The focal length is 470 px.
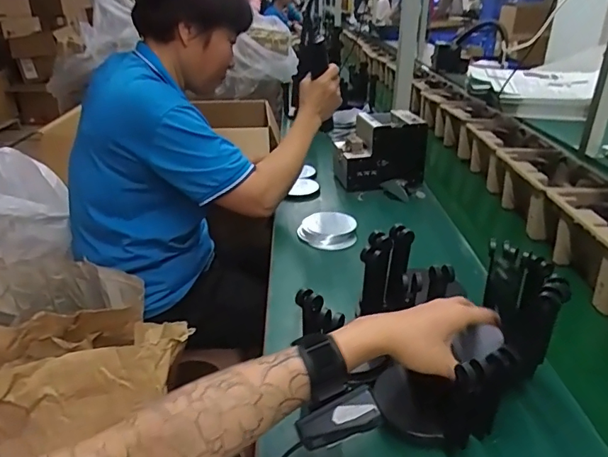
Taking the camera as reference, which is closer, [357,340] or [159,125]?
[357,340]

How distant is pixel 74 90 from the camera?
2.139 meters

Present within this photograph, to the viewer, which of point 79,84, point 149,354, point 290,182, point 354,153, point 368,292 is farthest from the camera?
point 79,84

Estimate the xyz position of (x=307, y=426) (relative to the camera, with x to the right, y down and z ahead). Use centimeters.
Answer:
(0.3, 16.4, 39.2)

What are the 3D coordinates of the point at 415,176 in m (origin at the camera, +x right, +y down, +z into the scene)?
(0.255, -0.119, 1.084)

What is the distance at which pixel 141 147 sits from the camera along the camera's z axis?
84.6 cm

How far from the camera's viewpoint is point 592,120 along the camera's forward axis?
135.6 centimetres

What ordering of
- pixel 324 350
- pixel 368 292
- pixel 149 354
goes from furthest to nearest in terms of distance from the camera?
pixel 149 354
pixel 368 292
pixel 324 350

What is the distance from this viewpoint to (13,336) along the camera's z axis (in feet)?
2.530

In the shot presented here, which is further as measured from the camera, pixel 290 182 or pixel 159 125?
pixel 290 182

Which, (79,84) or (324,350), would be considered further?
(79,84)

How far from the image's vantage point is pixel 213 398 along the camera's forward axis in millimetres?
379

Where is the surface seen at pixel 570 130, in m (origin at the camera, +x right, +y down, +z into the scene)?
(0.995, -0.366, 1.768)

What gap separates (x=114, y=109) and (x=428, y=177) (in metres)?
1.024

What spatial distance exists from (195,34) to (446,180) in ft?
2.835

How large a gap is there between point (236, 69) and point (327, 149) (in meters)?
1.141

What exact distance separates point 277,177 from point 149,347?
0.385 m

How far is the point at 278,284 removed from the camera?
2.771ft

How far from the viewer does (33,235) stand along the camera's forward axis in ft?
3.740

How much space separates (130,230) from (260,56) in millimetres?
1660

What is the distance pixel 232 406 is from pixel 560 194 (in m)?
0.691

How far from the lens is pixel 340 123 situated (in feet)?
5.242

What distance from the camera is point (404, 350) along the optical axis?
433mm
